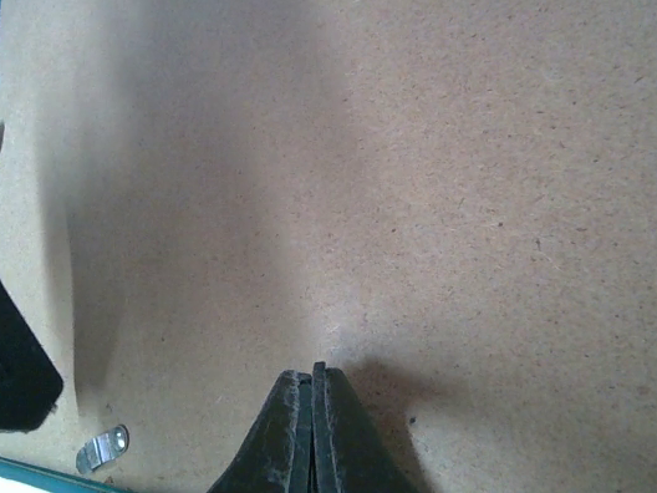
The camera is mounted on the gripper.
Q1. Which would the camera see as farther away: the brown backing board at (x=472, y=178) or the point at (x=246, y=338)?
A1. point at (x=246, y=338)

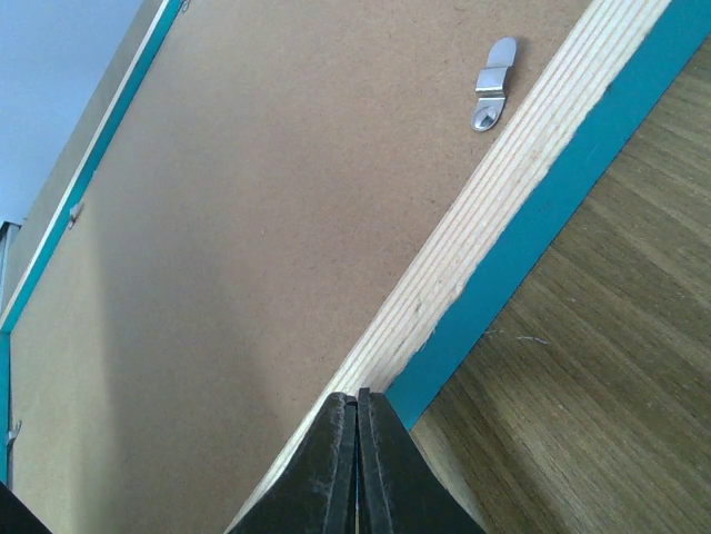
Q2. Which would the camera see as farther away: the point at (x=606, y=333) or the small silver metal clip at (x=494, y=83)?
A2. small silver metal clip at (x=494, y=83)

